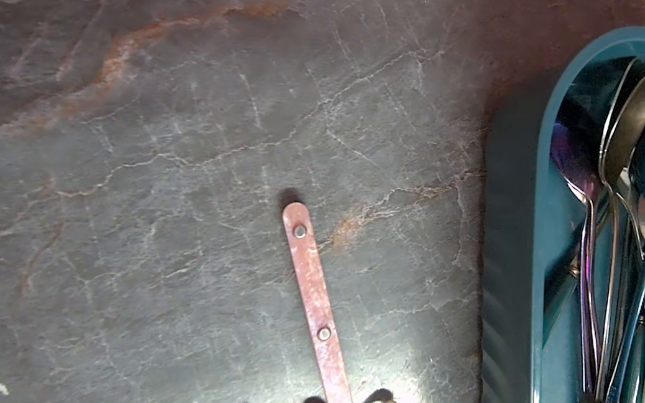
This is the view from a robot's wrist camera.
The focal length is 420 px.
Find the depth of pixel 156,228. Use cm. 19.5cm
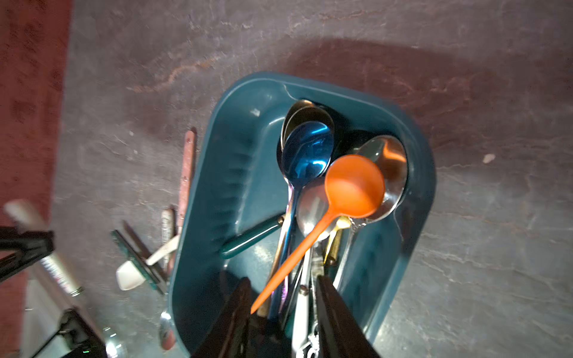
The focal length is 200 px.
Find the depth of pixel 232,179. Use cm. 20.7cm
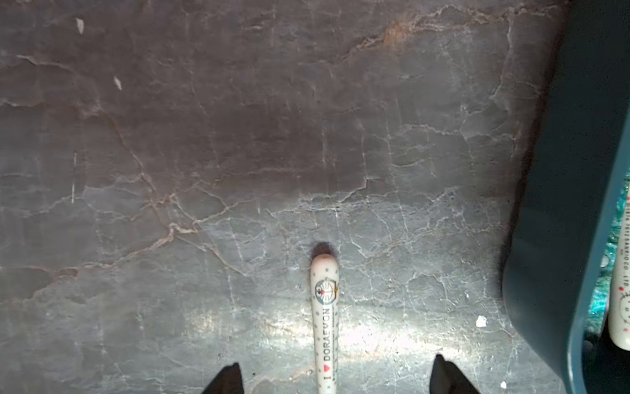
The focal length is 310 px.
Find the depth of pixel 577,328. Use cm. 11.0cm
